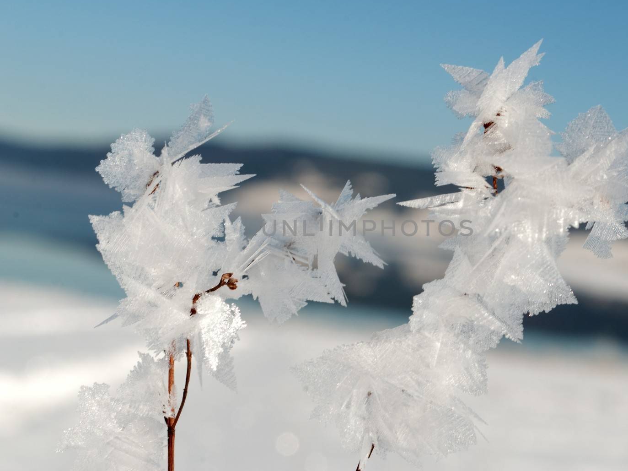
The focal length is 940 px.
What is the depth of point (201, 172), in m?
0.248
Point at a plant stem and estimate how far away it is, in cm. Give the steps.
Location: (187, 375)
Endpoints: (154, 190), (168, 469)
Size in pixels = sqrt((168 - 154)^2 + (469 - 190)^2) = 279 px
Actual size ≈ 7.5 cm
Depth = focal length * actual size / size in pixels = 940 * 7.5 / 279 = 25.3 cm
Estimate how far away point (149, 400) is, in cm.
25.8
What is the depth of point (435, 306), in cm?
23.9
